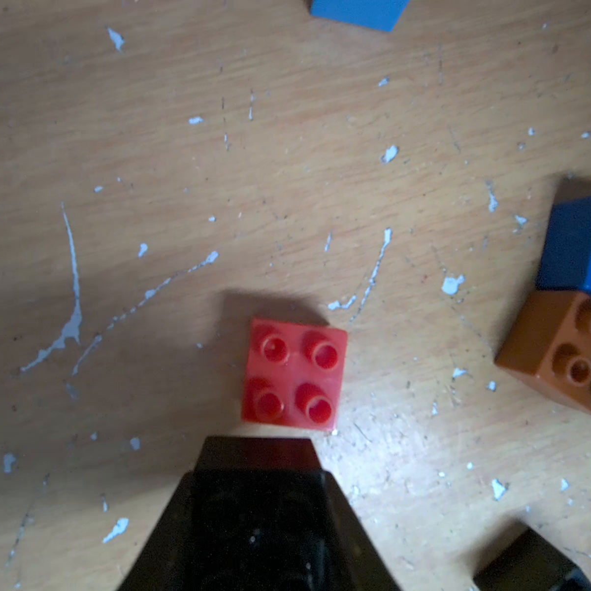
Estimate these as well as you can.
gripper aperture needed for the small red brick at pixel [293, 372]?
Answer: I'd say 3.2 centimeters.
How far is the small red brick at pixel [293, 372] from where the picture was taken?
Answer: 10.8 centimeters from the camera.
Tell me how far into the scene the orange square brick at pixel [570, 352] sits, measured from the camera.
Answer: The depth is 11.3 centimeters.
